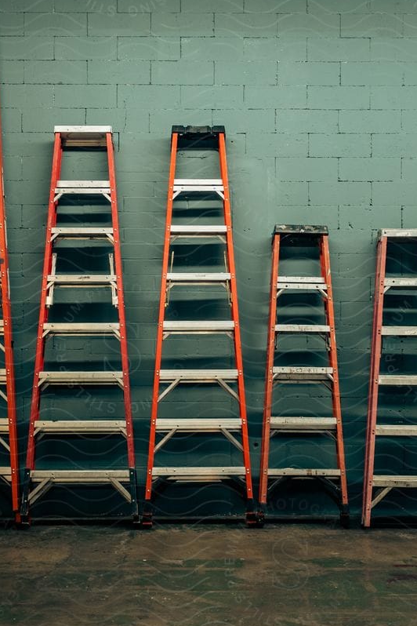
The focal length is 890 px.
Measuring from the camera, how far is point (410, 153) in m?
4.91

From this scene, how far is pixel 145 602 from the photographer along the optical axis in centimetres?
369

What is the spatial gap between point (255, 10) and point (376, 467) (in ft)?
8.53

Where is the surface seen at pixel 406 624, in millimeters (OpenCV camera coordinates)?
(769, 1205, 3525)

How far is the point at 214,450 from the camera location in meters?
4.86

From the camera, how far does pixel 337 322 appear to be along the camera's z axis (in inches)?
192

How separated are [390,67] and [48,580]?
10.5ft

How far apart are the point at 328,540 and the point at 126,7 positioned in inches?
119

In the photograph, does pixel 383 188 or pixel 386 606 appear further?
pixel 383 188

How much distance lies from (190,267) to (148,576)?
5.54 ft

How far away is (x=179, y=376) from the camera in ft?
14.9

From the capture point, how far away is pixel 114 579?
3.94 m

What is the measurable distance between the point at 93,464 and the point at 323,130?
2219 millimetres

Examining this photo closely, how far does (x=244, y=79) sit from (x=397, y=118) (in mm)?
888

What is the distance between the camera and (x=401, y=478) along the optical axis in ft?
14.9

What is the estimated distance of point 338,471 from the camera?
15.1ft

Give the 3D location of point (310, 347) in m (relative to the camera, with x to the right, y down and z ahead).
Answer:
(0.56, 0.19, 4.89)

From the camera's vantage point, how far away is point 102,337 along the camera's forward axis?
4856 millimetres

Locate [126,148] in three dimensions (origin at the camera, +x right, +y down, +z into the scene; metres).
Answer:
(-0.45, -0.91, 4.85)

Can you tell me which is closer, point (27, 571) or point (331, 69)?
point (27, 571)

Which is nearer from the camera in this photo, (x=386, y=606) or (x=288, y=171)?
(x=386, y=606)
